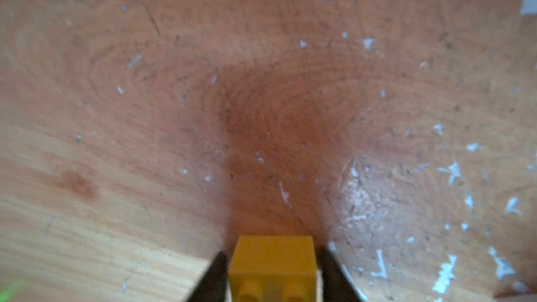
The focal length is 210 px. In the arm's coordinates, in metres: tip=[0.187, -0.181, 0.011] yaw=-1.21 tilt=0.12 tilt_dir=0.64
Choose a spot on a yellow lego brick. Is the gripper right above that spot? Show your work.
Yellow lego brick: at (274, 262)
Spot straight below the gripper: (272, 261)
Error right in the image ≈ 0.001 m
Error up in the image ≈ 0.012 m
Image right, in the arm's axes = (cos(yaw), sin(yaw)) = (cos(-1.21), sin(-1.21)) = (0.353, -0.936)
Image up, in the arm's axes = (-sin(yaw), cos(yaw)) = (0.936, 0.353)
Move = error right * image right + error up * image up = 0.001 * (0.353, -0.936) + 0.012 * (0.936, 0.353) = (0.012, 0.003) m
Target = tip + move = (0.187, -0.181) + (0.012, 0.003) = (0.199, -0.178) m
Distance to move = sqrt(0.012^2 + 0.003^2) = 0.012 m
Lined up (within 0.02 m)? 0.012 < 0.02, so yes
